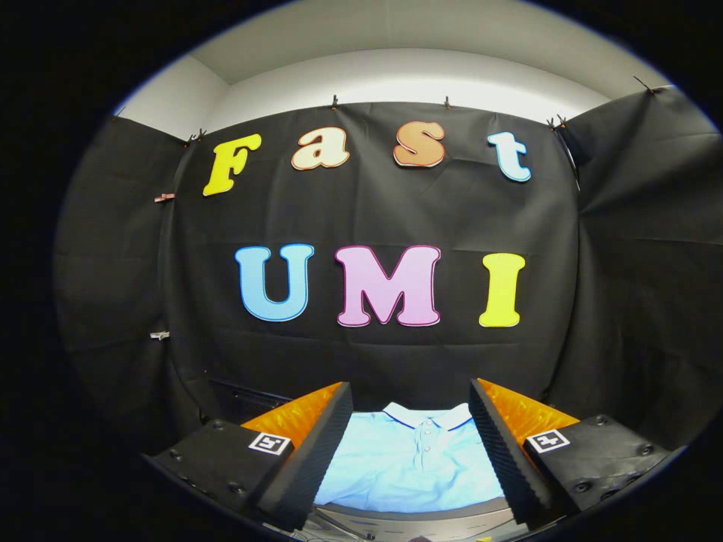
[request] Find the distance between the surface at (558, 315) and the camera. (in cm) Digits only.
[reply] 72.6
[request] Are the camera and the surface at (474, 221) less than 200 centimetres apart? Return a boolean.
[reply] True
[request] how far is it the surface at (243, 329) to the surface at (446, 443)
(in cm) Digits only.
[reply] 85.7
